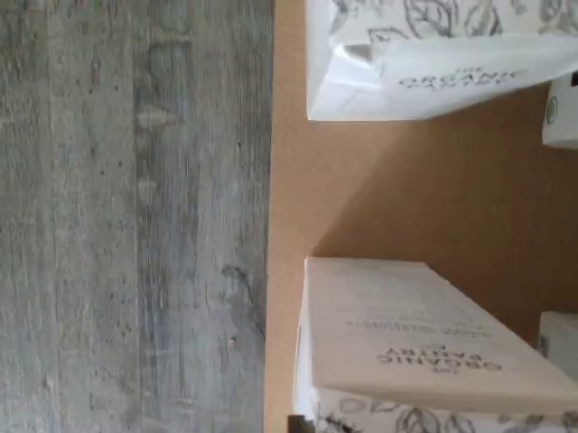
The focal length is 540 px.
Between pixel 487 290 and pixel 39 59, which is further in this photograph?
pixel 39 59

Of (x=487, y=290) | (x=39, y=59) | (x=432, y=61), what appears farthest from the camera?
(x=39, y=59)

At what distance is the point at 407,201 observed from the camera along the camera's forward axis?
29.9cm

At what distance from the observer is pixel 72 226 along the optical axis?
0.369m

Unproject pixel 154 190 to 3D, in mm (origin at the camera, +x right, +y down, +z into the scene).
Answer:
(-96, -24, 368)

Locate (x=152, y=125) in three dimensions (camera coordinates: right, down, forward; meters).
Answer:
(-0.096, -0.067, 0.363)

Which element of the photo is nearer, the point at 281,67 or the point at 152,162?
the point at 281,67

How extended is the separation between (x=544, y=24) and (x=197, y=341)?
1.059 ft

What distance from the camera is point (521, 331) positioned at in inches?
11.98

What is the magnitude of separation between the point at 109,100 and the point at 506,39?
0.304m

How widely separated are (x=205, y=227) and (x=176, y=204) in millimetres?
25

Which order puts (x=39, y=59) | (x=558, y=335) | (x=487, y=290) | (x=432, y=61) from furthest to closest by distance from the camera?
(x=39, y=59)
(x=487, y=290)
(x=558, y=335)
(x=432, y=61)

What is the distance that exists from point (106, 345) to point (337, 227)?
19.1 cm

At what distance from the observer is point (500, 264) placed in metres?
0.301

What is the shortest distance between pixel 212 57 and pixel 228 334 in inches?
7.42

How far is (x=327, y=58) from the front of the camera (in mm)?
129

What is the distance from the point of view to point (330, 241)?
0.302 meters

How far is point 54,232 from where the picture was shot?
1.209ft

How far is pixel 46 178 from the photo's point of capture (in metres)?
0.364

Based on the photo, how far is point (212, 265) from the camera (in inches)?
14.79

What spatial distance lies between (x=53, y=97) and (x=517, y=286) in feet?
1.014

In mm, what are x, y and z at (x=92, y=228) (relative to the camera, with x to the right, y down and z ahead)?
(-138, 1, 369)
